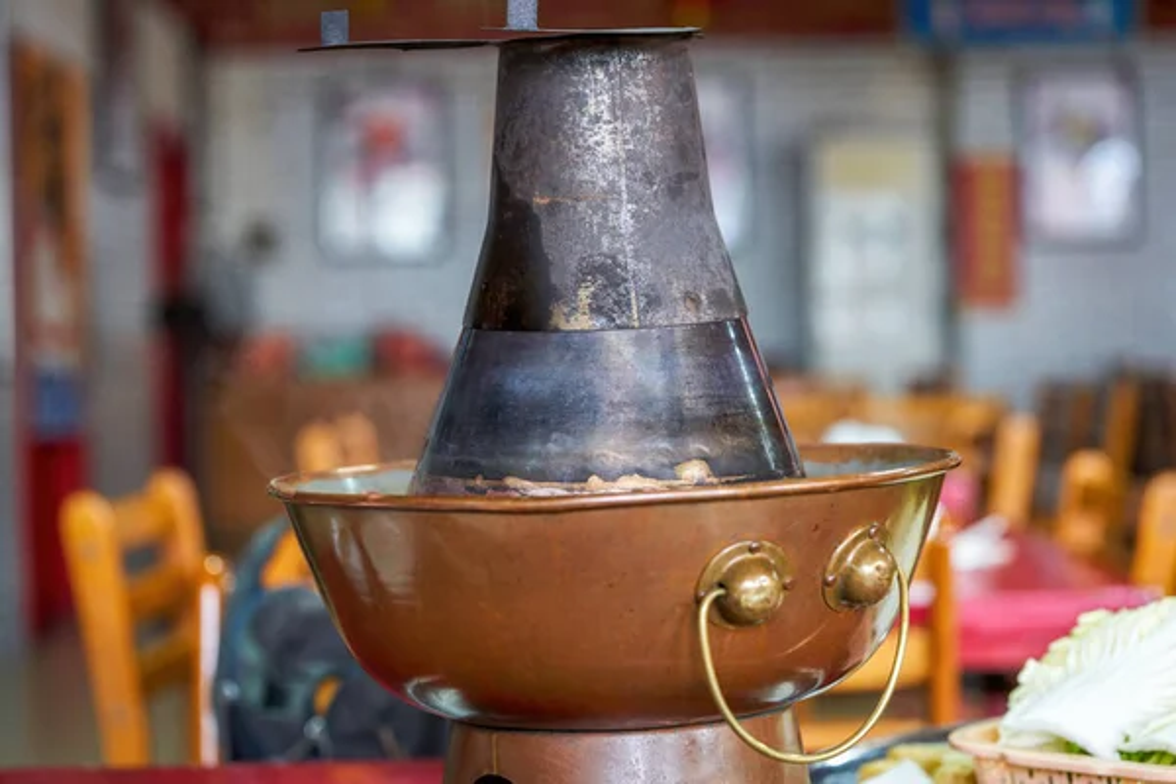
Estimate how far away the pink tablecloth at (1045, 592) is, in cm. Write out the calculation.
Edges: (962, 669), (1124, 583)
Physical size ≈ 27.8 cm
Apparent size = √((1124 − 962)² + (669 − 583)²) = 183 px
Focal length ≈ 1610 px
Depth = focal length × physical size / apparent size = 1610 × 27.8 / 183 = 244.6 cm
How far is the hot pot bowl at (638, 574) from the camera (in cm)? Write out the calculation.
Edges: (271, 493), (957, 459)
Physical size ≈ 34.8 cm
Apparent size = √((957 − 271)² + (493 − 459)²) = 687 px
Depth = focal length × physical size / apparent size = 1610 × 34.8 / 687 = 81.6 cm
